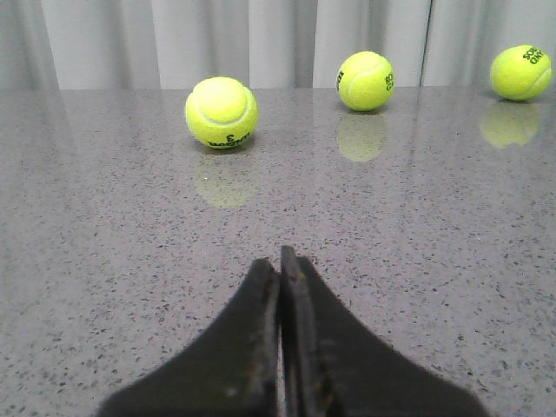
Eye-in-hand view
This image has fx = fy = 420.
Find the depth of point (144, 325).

The camera is separated from point (144, 325) by 210 millimetres.

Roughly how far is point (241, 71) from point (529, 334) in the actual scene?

As the crow flies, point (241, 71) to point (529, 334) is 532 millimetres.

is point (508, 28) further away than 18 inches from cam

yep

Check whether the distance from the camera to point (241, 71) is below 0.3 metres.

nope

